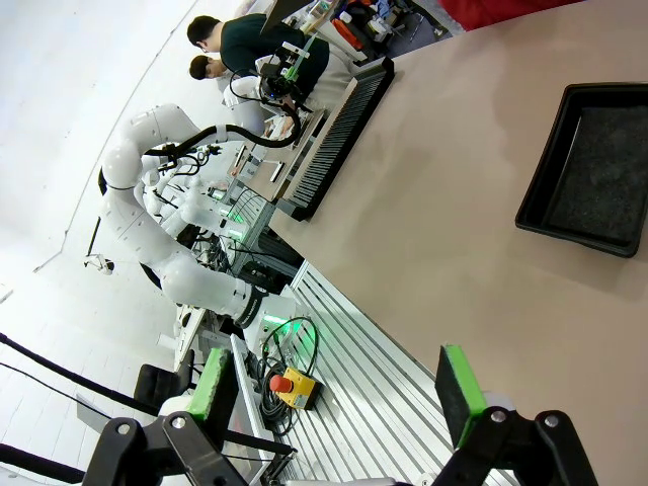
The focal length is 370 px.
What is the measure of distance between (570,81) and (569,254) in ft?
0.796

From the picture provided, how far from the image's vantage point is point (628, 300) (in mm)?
218

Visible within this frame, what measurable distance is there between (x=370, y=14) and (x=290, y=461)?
390.5 cm

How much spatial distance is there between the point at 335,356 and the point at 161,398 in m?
2.642

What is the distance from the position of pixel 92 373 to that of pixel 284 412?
3.158m

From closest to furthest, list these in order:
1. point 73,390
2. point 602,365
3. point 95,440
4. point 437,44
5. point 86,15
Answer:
point 602,365
point 437,44
point 95,440
point 73,390
point 86,15

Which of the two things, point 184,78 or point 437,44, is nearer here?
point 437,44

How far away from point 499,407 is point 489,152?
16.95 inches

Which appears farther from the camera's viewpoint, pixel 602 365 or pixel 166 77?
pixel 166 77

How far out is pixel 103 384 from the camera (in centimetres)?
294.2

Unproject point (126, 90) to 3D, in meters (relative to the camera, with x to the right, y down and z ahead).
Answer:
(-2.746, -2.219, 4.160)

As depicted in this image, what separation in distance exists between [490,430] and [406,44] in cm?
364.6

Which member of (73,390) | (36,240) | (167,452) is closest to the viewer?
(167,452)

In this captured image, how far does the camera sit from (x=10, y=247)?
357.8 centimetres

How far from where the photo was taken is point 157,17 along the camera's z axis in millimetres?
3926

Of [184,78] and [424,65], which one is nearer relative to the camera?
[424,65]

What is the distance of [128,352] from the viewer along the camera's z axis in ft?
12.028

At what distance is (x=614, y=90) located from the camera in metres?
0.266

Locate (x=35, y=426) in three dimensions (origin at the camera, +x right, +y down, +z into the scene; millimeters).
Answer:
(-2233, 1355, 1917)

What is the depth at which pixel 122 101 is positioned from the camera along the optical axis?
419.7cm

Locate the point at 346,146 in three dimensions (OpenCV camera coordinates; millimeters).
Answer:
(53, -257, 864)

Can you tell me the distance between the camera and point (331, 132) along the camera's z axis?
3.256 feet

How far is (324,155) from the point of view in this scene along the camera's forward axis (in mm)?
951
